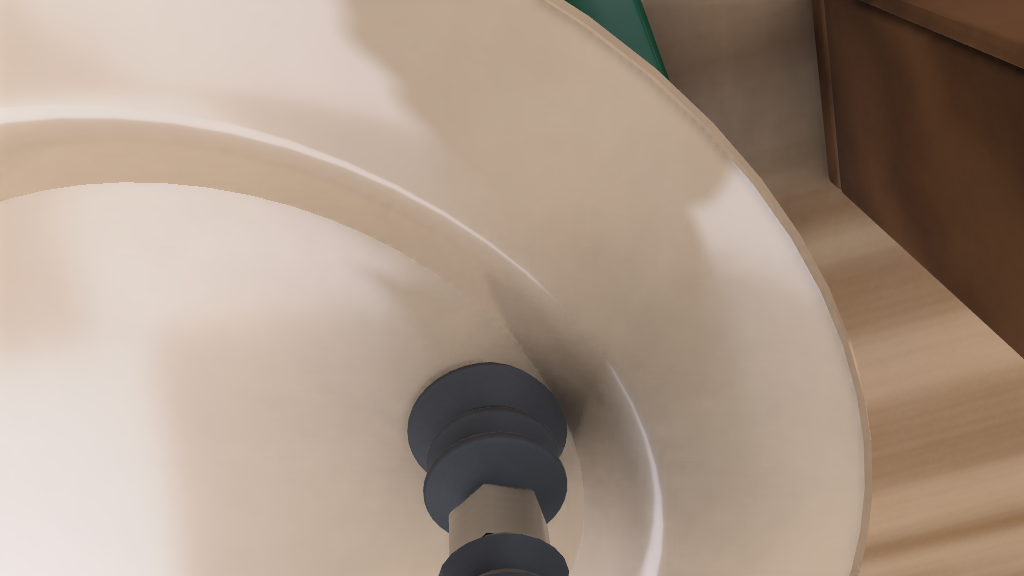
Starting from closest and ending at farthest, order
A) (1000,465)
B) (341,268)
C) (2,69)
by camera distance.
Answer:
(2,69)
(341,268)
(1000,465)

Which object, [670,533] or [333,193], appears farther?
[670,533]

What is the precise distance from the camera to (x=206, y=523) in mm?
136

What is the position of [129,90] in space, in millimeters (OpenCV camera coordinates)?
(-41, -21, 86)

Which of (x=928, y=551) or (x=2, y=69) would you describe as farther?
(x=928, y=551)

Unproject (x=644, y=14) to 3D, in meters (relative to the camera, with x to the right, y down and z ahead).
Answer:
(0.030, -0.061, 0.180)

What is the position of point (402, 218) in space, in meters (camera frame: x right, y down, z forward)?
(-0.013, -0.008, 0.097)

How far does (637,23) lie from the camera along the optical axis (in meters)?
0.180

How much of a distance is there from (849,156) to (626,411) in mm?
128

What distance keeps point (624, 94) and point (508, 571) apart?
53 millimetres

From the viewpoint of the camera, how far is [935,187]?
0.165 metres

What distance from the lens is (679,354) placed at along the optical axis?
4.07 inches

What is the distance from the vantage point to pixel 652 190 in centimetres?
9.0

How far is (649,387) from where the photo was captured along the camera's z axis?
0.107 meters

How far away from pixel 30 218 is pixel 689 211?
84 mm

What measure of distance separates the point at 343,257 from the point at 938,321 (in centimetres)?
21.5

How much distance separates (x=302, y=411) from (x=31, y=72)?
0.194 ft

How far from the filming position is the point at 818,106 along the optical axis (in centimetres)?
21.7

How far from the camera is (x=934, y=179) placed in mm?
164

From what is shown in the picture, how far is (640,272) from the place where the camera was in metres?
0.097

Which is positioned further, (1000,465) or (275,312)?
(1000,465)

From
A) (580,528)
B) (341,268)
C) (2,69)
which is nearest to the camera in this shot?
(2,69)

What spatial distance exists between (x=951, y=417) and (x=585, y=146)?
9.55 inches
